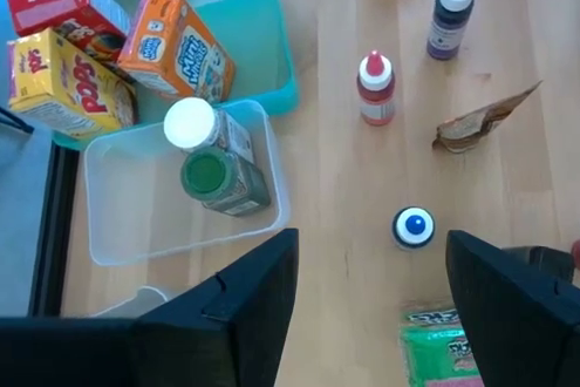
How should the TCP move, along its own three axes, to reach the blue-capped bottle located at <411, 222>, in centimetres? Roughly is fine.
5 right, 7 down, 16 forward
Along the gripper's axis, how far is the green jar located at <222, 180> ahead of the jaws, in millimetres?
188
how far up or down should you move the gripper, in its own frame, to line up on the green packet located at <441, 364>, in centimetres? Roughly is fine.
14 down
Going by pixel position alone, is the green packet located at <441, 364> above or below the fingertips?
below
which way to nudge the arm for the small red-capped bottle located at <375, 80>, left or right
right
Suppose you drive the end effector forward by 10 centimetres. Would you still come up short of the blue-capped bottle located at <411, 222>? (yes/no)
yes
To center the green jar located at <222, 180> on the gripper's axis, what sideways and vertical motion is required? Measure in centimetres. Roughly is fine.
10 left, 5 down
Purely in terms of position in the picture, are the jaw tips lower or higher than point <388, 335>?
higher
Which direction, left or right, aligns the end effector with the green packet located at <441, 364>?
right
